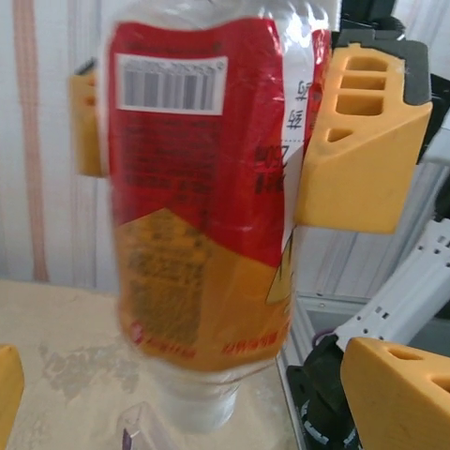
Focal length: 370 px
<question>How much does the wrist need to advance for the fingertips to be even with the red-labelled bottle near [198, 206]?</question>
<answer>roughly 5 mm</answer>
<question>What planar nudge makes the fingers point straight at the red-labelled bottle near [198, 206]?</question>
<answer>4 mm right / 39 mm up</answer>
